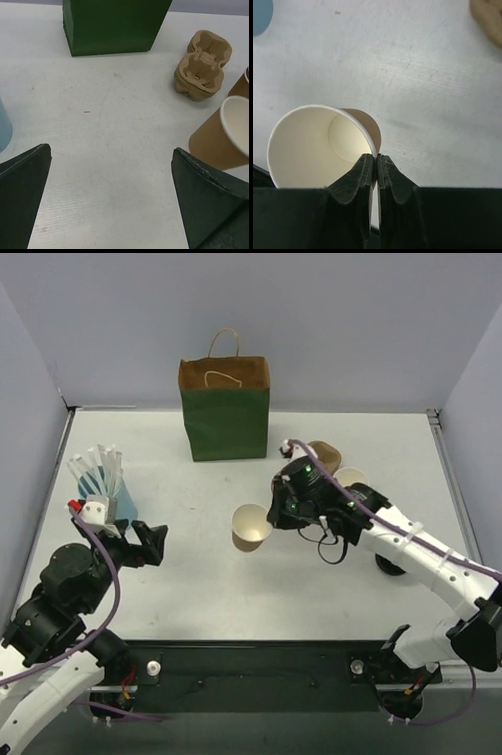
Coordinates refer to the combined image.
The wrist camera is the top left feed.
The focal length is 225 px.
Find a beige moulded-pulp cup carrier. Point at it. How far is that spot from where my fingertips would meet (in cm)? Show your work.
Where the fingertips would meet: at (110, 150), depth: about 14.9 cm
Beige moulded-pulp cup carrier: at (202, 65), depth: about 54.0 cm
Forward = object depth - fingertip depth = 54.0 - 14.9 = 39.1 cm
Right of the fingertips: about 21.0 cm
Down from the fingertips: about -16.2 cm
Straight-line distance = sqrt(forward^2 + right^2 + down^2) = sqrt(39.1^2 + 21.0^2 + (-16.2)^2) = 47.2 cm
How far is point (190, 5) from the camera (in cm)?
76.1
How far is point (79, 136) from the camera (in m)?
0.44
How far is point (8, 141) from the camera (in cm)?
40.0
